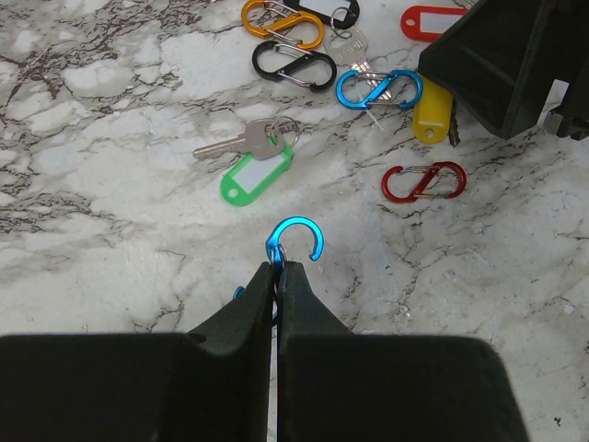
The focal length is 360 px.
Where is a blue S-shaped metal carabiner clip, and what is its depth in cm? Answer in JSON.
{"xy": [385, 80], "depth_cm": 21.5}
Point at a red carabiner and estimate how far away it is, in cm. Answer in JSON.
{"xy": [430, 170], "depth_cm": 21.6}
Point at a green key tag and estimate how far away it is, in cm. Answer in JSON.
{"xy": [250, 177], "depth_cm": 21.0}
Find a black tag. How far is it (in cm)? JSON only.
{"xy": [344, 23], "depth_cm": 21.7}
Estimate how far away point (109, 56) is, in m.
0.213
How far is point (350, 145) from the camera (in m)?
0.217
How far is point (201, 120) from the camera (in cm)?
21.3
